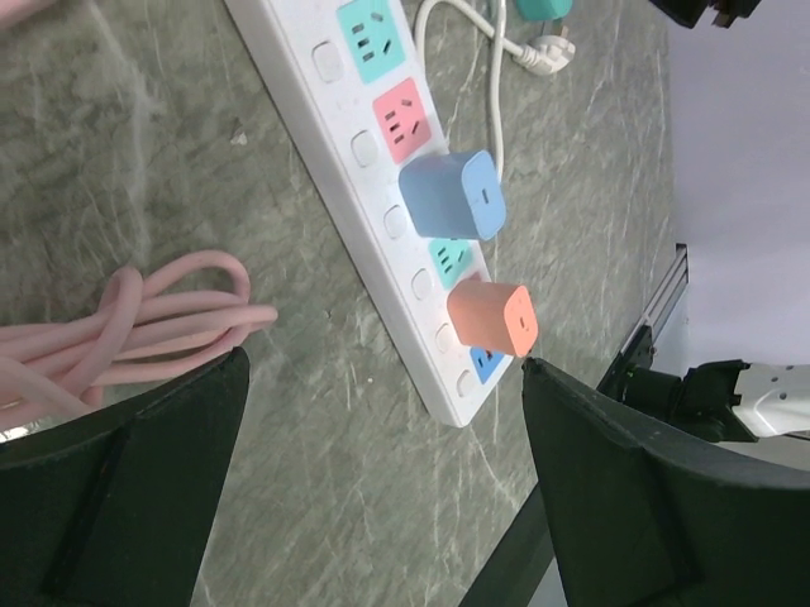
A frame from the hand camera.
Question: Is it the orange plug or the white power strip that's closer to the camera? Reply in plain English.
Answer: The nearer one is the white power strip.

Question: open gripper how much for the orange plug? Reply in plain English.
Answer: I'd say 5.3 centimeters.

